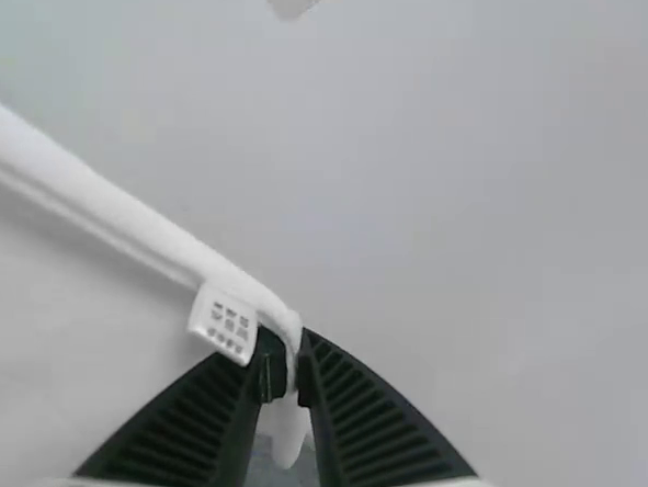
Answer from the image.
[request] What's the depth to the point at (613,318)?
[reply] The point at (613,318) sits 53 cm from the camera.
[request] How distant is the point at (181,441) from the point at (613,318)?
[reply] As the crow flies, the point at (613,318) to the point at (181,441) is 55 cm.
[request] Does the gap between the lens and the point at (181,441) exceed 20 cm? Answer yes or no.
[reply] no
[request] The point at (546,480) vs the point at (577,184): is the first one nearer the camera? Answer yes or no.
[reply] no
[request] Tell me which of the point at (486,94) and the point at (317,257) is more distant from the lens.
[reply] Ranking the point at (486,94) and the point at (317,257) by depth, the farther comes out as the point at (317,257).
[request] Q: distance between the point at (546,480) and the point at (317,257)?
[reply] The segment joining the point at (546,480) and the point at (317,257) has a length of 39 cm.
